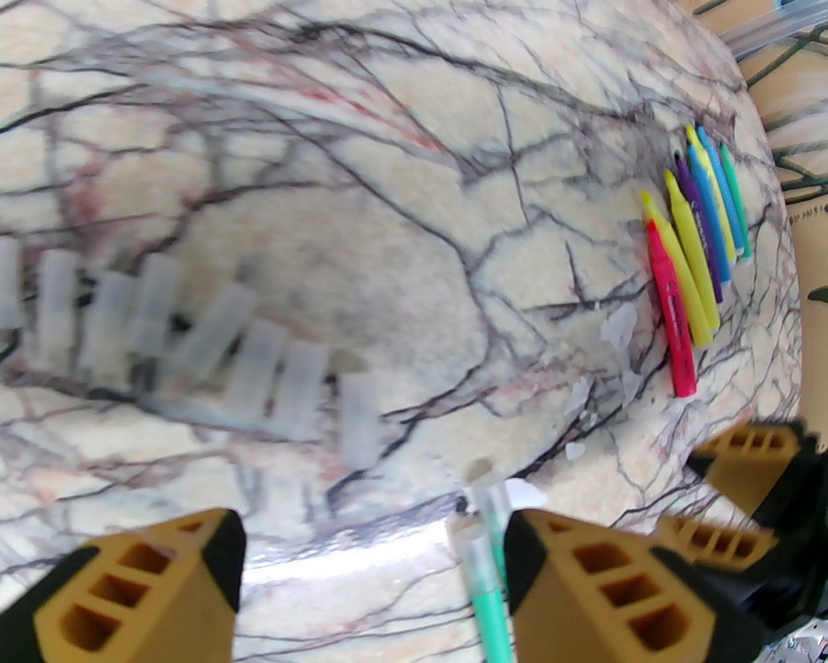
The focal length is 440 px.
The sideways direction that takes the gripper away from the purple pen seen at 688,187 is left.
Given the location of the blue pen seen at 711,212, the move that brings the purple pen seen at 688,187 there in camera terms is 33 millimeters right, 13 millimeters down and 8 millimeters forward.
